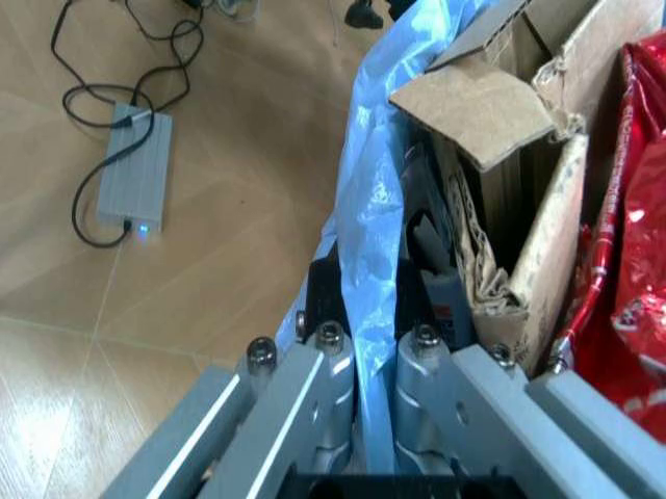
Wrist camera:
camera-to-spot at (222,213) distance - 89.7 cm
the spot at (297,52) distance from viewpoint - 124.5 cm
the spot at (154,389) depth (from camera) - 69.9 cm
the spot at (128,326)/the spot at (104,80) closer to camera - The spot at (128,326)
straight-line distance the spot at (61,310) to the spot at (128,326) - 12.3 cm
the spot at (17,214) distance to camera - 69.1 cm
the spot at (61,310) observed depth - 67.4 cm
